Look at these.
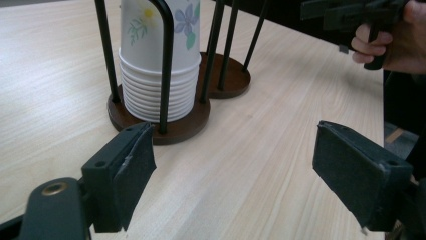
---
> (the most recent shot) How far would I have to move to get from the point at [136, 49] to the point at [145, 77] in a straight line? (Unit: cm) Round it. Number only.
2
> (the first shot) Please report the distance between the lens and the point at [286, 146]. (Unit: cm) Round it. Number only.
23
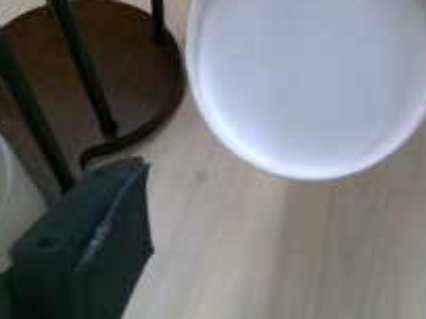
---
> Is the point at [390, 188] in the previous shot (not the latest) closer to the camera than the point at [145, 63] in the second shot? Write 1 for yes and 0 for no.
1
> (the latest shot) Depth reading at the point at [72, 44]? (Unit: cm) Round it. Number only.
18
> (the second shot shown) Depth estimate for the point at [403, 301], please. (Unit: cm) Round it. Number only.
19
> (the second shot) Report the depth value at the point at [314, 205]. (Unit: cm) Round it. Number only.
22
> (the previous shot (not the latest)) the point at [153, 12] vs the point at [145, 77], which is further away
point at [145, 77]
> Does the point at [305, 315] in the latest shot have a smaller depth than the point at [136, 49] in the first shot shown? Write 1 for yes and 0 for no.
0
